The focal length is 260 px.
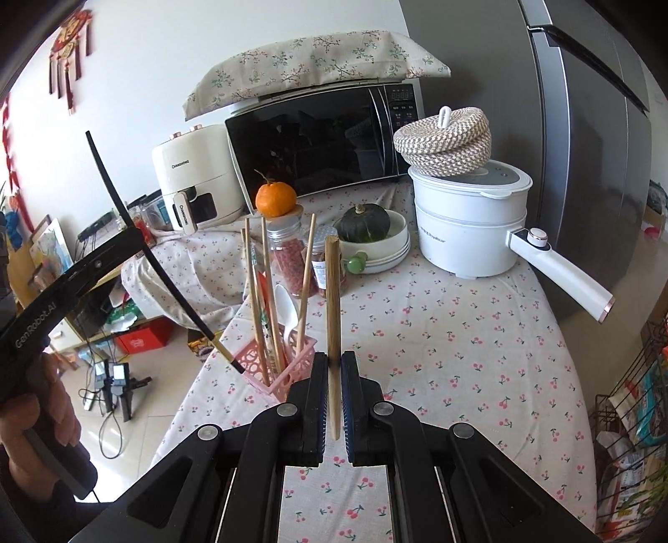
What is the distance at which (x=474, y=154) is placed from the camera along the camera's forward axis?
30.1 cm

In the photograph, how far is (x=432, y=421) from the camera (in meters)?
0.261

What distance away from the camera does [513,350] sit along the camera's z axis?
299 millimetres

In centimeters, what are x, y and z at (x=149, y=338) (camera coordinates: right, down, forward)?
(-78.9, 18.8, 87.2)

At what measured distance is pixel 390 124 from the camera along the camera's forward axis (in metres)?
0.494

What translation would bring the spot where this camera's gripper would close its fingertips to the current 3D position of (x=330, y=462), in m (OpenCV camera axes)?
(-0.007, 0.154, 0.117)

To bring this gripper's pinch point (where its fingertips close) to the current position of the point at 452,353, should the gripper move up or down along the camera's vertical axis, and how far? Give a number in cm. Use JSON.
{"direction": "down", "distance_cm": 4.6}

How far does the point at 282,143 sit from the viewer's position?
1.630ft

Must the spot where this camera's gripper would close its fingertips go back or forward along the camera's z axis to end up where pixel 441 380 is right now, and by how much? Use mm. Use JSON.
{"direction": "forward", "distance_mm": 171}

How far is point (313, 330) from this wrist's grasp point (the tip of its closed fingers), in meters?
0.288

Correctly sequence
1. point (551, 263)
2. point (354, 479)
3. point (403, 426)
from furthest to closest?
point (551, 263) → point (354, 479) → point (403, 426)

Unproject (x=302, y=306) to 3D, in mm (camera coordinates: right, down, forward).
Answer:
(-34, 13, 261)

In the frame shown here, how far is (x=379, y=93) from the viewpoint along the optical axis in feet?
1.463

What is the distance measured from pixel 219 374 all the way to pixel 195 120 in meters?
0.819

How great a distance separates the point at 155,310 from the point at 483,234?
89.4 cm

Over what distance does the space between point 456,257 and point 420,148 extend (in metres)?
0.194

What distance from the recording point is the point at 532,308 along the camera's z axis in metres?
0.339

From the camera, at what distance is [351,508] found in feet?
0.652

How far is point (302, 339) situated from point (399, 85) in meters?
0.584

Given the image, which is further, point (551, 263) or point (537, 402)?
point (551, 263)

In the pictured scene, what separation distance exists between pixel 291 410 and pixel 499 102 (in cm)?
68.7

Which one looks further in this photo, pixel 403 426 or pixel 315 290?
pixel 315 290

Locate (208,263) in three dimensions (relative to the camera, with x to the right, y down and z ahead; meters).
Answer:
(-0.344, -0.082, 0.632)

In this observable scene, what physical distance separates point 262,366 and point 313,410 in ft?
0.779

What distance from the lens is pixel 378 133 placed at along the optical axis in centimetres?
51.6

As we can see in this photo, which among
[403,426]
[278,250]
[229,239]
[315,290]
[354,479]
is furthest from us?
[229,239]
